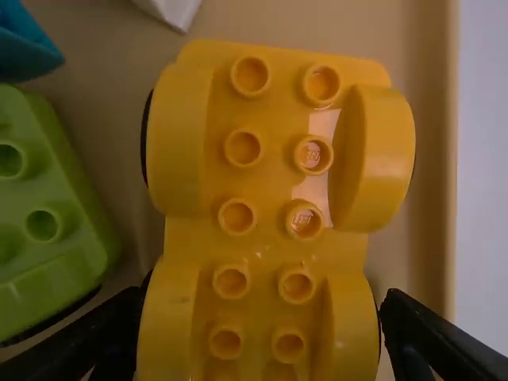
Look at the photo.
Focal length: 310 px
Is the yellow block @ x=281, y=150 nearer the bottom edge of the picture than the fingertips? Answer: no
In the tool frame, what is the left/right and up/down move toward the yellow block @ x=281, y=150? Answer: right: 0.004 m and up: 0.050 m
